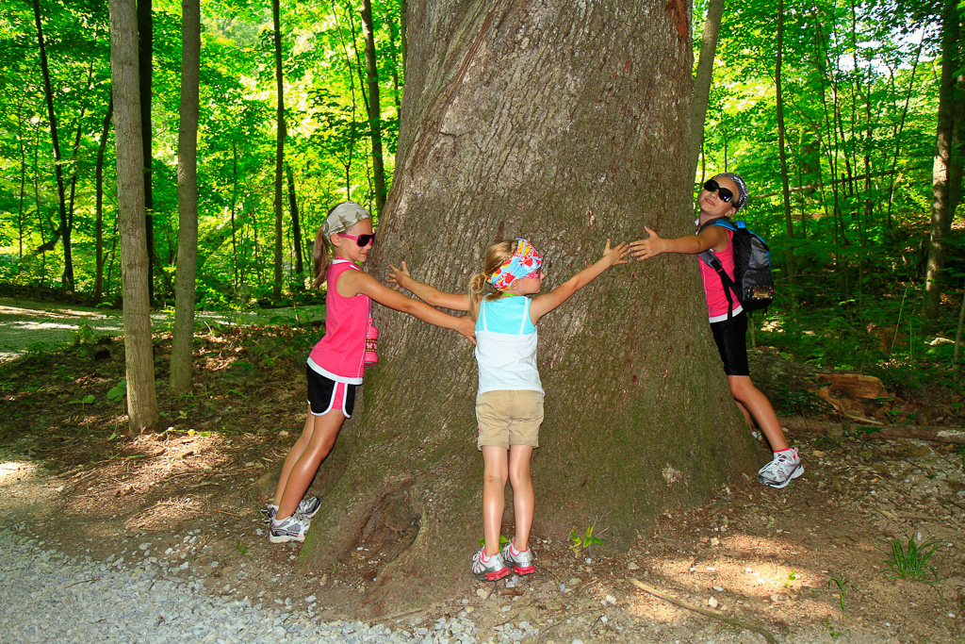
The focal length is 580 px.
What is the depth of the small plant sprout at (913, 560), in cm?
282.0
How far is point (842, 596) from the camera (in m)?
2.719
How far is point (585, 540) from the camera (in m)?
3.088
